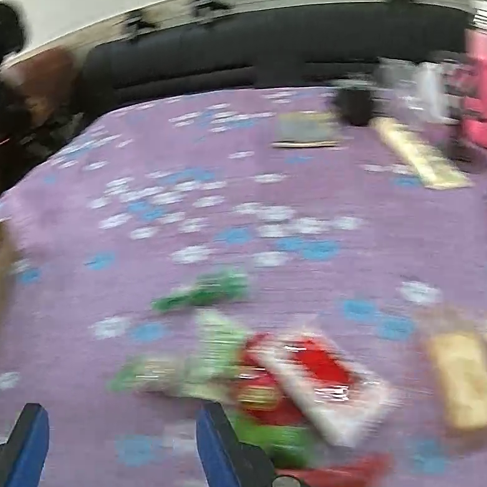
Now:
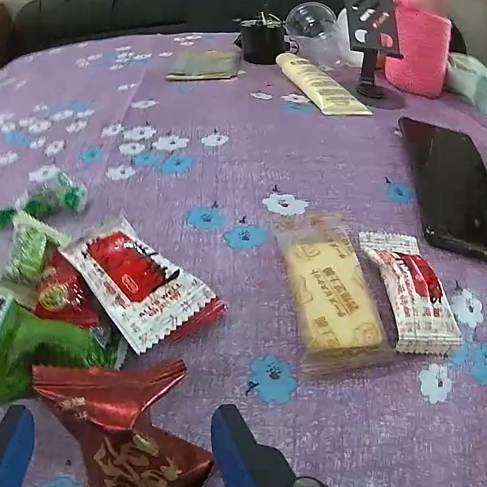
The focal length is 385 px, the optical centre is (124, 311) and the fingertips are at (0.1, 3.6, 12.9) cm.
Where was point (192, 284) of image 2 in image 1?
[371, 381]
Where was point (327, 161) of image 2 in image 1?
[444, 243]
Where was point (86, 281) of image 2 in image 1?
[285, 383]
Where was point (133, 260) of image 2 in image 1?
[326, 364]
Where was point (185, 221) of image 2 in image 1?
[344, 313]
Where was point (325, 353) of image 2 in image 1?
[465, 430]
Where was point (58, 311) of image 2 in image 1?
[268, 412]
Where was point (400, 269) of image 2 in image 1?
out of view
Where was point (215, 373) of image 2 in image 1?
[392, 455]
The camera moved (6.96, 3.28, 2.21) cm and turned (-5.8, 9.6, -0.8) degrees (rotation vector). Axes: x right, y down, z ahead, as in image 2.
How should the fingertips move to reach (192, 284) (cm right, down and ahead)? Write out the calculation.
In image 1: (371, 381)
Lens distortion: too large to triangulate
Depth ≈ 15.5 cm
Right of the camera = (x − centre x) × depth / focal length = (192 − 124) × 15.5 / 385 = 2.7 cm
Down from the camera = (y − centre y) × depth / focal length = (284 − 311) × 15.5 / 385 = -1.1 cm
Offset = (right, down, depth) − fingertips = (2.7, -1.1, 15.5) − (0.1, 3.6, 12.9) = (2.6, -4.7, 2.6) cm
Between the fingers? no
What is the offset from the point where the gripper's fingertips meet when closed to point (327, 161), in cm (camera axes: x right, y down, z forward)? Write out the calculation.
In image 1: (444, 243)
Lens distortion: too large to triangulate
Depth ≈ 23.2 cm
Right of the camera ≈ 14.6 cm
Down from the camera ≈ -10.8 cm
Offset = (right, down, depth) − fingertips = (14.6, -10.8, 23.2) − (0.1, 3.6, 12.9) = (14.5, -14.4, 10.3) cm
Between the fingers? no
